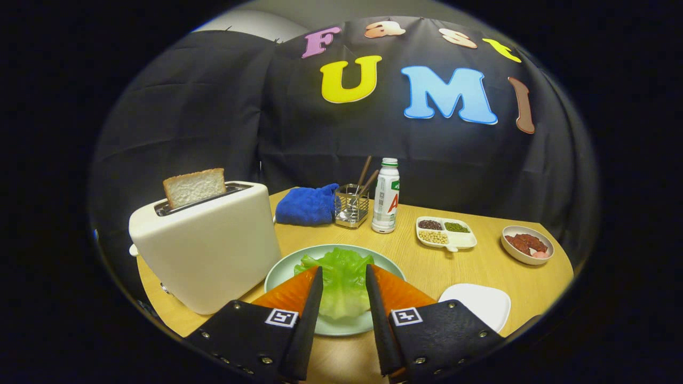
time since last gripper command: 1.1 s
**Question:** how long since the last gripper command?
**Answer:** 1.1 s

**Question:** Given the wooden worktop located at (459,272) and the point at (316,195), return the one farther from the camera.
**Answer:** The point at (316,195)

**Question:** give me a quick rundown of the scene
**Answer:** A gripper with orange fingers is over a green plate with lettuce on a wooden table. Around it are a white toaster with bread, a blue cloth, a mesh holder with utensils, a bottle, a divided dish, a bowl of reddish food and a white dish or lid. Black fabric hangs behind, with colorful letters spelling Fast UMI.

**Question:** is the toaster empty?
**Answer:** No, there's a slice of bread sticking out of it.

